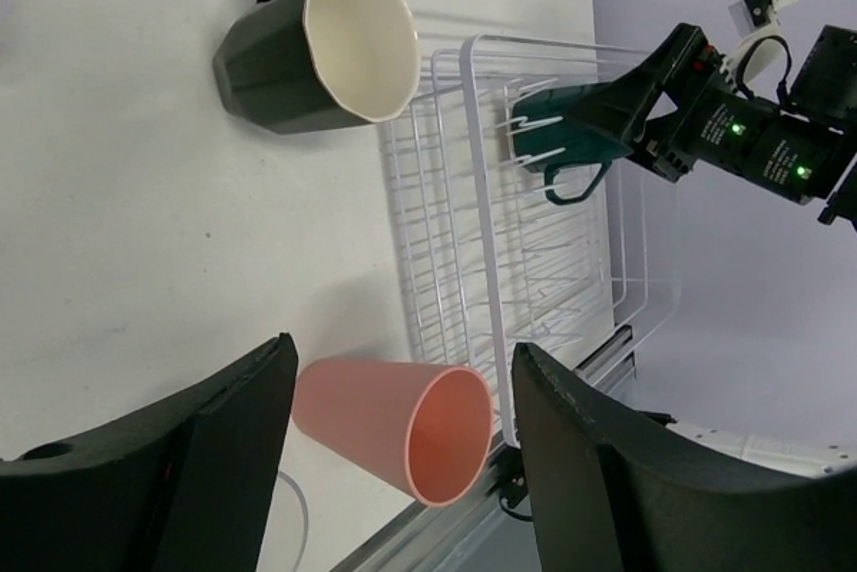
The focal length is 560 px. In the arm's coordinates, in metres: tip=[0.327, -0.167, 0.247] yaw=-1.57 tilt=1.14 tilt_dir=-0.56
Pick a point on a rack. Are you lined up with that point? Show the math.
Rack: at (482, 212)
Where the gripper would land if lowered straight down: (88, 312)
Offset right in the image ≈ 0.212 m
Offset up in the image ≈ 0.067 m
Image right, in the arm's axes = (cos(yaw), sin(yaw)) = (cos(-1.57), sin(-1.57)) = (0.001, -1.000)
Image up, in the arm's axes = (-sin(yaw), cos(yaw)) = (1.000, 0.001)
Move = offset right × image right + offset up × image up = 0.212 × (0.001, -1.000) + 0.067 × (1.000, 0.001) = (0.067, -0.212) m
New position = tip + move = (0.327, -0.167) + (0.067, -0.212) = (0.394, -0.379) m
Length of the move = √(0.067² + (-0.212)²) = 0.222 m
Lined up (within 0.02 m)? 0.222 ≥ 0.02, so no
